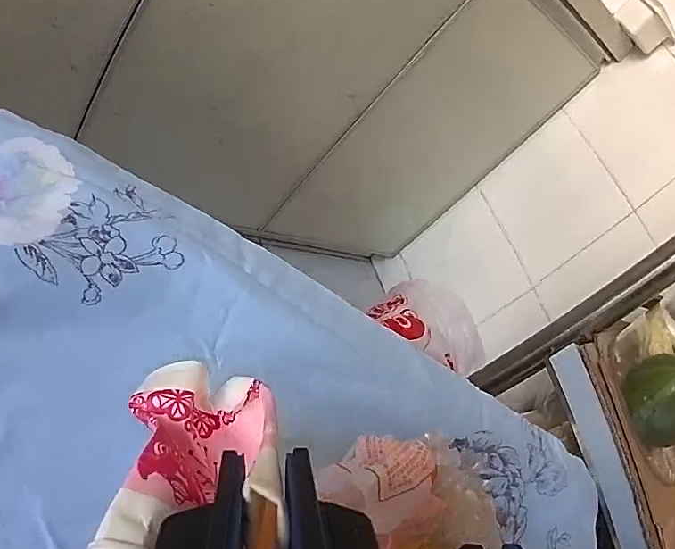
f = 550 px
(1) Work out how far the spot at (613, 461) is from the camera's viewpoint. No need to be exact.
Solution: 0.49 m
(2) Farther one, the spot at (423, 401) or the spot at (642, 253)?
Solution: the spot at (642, 253)
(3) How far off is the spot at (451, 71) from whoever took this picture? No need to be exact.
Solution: 0.84 m
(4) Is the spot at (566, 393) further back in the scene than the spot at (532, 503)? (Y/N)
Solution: Y
